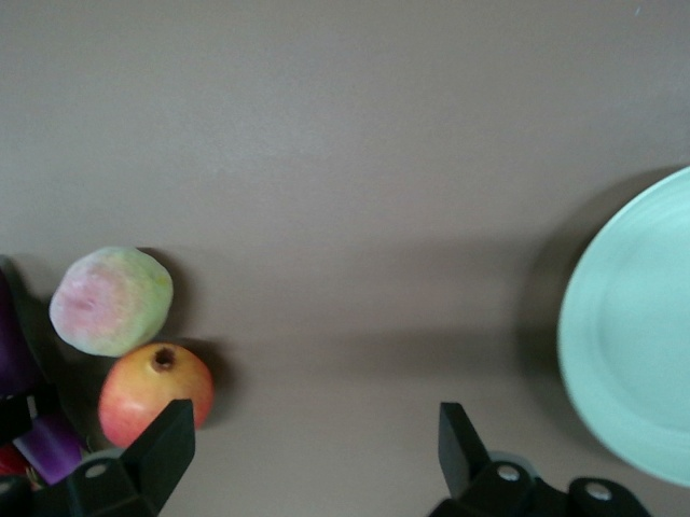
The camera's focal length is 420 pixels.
Give me the range from the camera to pixel (364, 205). Roughly is fine.
~31 cm

Give me the range from the camera to the apple seen at (151, 393). Roughly is fine.
~28 cm

Give me the range from the camera to pixel (235, 72). Roughly is fine.
~30 cm

Give me the range from the camera to the peach seen at (111, 301). Roughly is fine.
~28 cm

Give me the range from the camera to pixel (222, 393). Roughly is fine.
~35 cm

Give me the range from the camera to pixel (369, 45). Roughly is fine.
~29 cm

What's the depth of pixel (662, 413) in this frame? Roughly is fine.
~30 cm

